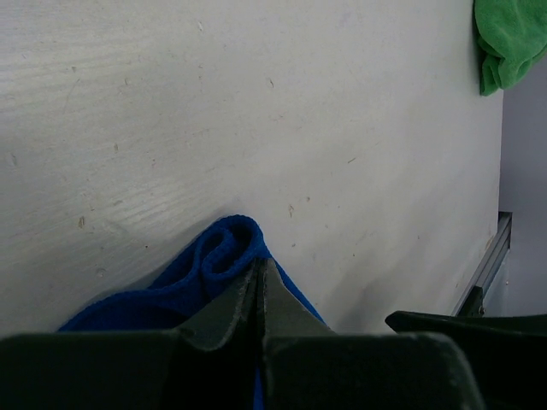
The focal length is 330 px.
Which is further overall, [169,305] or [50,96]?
[169,305]

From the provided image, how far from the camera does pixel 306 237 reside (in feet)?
0.631

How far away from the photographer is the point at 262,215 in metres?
0.165

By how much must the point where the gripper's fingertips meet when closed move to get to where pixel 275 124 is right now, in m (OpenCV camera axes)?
(0.006, -0.065, 0.016)

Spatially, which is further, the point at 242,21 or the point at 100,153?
the point at 242,21

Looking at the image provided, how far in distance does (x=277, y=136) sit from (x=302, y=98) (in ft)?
0.090

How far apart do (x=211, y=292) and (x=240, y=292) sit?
2.8cm

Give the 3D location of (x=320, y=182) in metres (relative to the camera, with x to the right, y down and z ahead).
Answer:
(0.024, -0.015, 0.196)

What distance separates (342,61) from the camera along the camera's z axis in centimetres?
19.6

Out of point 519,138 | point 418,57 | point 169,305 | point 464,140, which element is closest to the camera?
point 169,305

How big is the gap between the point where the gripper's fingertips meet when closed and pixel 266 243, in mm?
23

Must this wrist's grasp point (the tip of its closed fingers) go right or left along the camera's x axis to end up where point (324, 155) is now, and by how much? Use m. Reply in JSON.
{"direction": "right", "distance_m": 0.035}

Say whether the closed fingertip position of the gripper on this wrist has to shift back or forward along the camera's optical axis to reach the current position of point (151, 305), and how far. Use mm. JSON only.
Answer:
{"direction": "back", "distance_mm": 30}

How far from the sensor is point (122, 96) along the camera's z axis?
112 mm

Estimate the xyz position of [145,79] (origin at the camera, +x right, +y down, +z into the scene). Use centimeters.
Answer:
(-4.7, -4.5, 11.7)

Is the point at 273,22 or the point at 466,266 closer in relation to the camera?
the point at 273,22

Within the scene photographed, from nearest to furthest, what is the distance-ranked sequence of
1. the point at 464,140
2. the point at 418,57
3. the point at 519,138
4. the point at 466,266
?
the point at 418,57
the point at 464,140
the point at 466,266
the point at 519,138

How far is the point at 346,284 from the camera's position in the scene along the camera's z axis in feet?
0.761

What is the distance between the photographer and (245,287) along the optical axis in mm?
106

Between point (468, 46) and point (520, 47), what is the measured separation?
48mm

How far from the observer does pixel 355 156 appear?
0.219m

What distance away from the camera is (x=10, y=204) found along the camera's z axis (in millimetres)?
94

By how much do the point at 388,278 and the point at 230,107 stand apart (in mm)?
204

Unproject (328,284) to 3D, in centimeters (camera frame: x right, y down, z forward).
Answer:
(3.2, 5.0, 21.6)

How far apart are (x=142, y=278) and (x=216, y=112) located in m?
0.073

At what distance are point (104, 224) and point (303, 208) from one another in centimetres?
10.5

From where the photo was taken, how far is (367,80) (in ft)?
0.712
